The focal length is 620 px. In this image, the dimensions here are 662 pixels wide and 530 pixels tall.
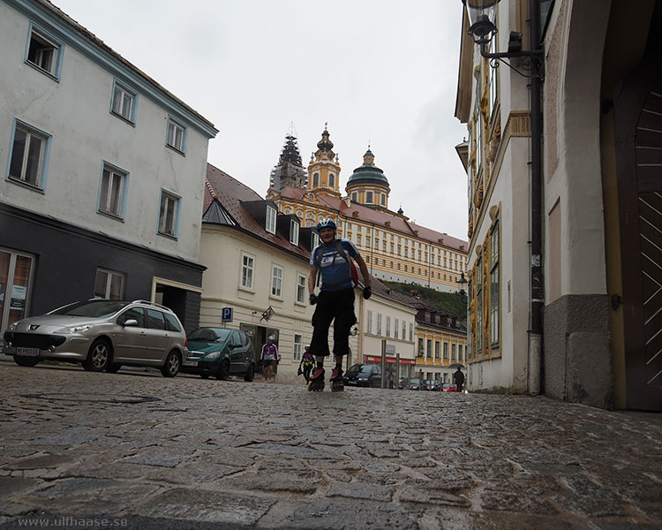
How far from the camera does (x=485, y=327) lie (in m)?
13.4

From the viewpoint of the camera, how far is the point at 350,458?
288cm

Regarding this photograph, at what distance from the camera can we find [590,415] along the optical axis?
5.29 meters

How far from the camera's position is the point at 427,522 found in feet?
6.02

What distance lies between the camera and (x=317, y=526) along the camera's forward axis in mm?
1761

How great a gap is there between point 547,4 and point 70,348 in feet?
33.0

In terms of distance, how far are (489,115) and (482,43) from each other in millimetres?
4995

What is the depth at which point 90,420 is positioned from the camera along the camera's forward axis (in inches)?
150

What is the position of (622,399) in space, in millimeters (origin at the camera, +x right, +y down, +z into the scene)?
(2998, 1383, 6375)

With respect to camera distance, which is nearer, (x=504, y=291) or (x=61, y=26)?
(x=504, y=291)

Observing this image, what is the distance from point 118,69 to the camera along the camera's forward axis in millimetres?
19766

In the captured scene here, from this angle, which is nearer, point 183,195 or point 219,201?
point 183,195

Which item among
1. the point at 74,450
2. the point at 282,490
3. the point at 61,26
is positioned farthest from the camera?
the point at 61,26

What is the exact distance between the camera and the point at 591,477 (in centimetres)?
257

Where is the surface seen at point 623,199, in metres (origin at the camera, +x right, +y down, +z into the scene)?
(3.20, -0.72, 6.78)

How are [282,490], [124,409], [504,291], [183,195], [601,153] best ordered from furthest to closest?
[183,195] > [504,291] > [601,153] > [124,409] > [282,490]

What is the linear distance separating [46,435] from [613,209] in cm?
603

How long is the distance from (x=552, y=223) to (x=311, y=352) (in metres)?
3.49

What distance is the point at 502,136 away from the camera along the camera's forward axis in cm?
1020

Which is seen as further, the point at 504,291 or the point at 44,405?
the point at 504,291

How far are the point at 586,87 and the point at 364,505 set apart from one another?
6.30m

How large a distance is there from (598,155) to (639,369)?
2.36m

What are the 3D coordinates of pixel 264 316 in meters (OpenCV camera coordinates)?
(-3.08, 2.39, 28.69)
